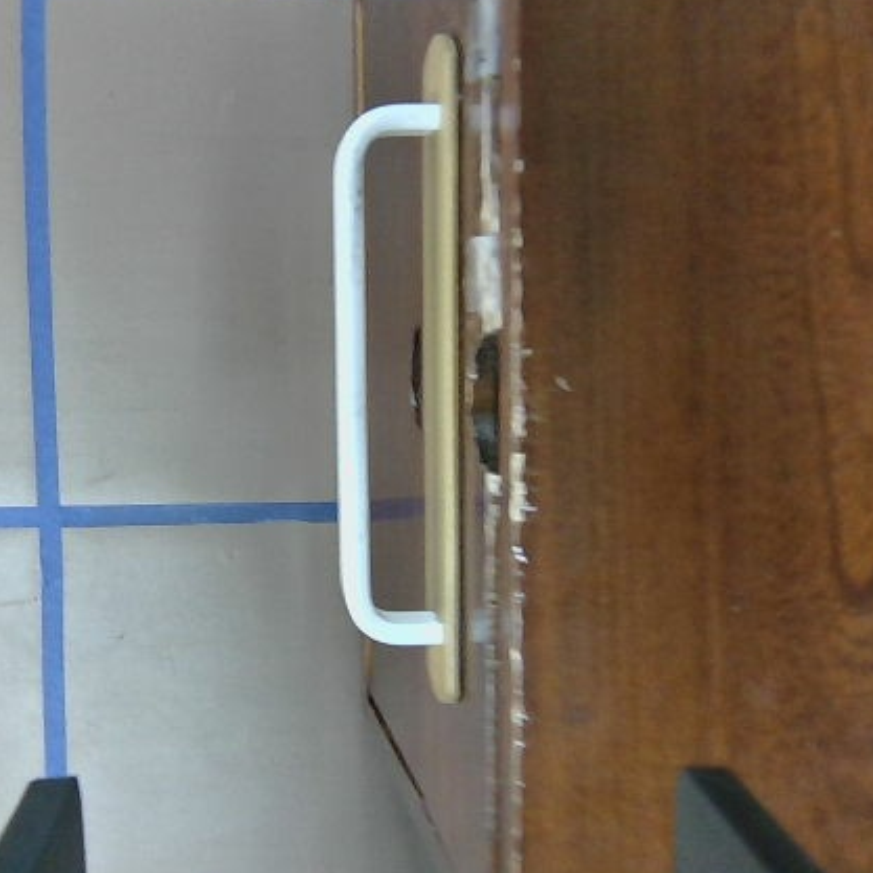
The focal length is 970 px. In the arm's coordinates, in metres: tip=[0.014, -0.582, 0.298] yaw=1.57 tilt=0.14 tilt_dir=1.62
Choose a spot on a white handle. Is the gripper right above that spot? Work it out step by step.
White handle: pixel (400, 118)
Going straight down, the gripper lands at: (237, 501)
Gap right in the picture: about 0.041 m
Gap up in the picture: about 0.139 m
Picture right, in the arm's axes = (cos(yaw), sin(yaw)) = (cos(1.57), sin(1.57)) = (0.001, 1.000)
Picture up, in the arm's axes = (-sin(yaw), cos(yaw)) = (-1.000, 0.001)
Move = gap right * picture right + gap up * picture up = 0.041 * (0.001, 1.000) + 0.139 * (-1.000, 0.001) = (-0.139, 0.041) m
Goal = tip + move = (0.014, -0.582) + (-0.139, 0.041) = (-0.125, -0.541) m
Distance to move = sqrt((-0.139)^2 + 0.041^2) = 0.145 m
Lined up (within 0.02 m)? 0.145 >= 0.02, so no
